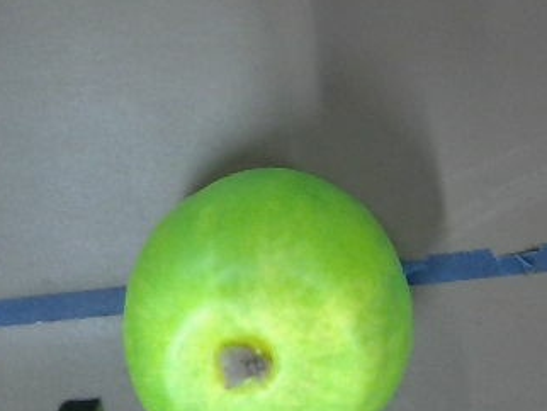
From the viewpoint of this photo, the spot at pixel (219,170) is 25 centimetres away.
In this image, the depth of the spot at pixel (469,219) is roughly 25 centimetres.
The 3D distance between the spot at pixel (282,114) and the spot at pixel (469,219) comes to 7 centimetres.
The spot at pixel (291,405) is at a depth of 20 centimetres.
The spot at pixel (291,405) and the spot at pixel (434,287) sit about 8 centimetres from each other.
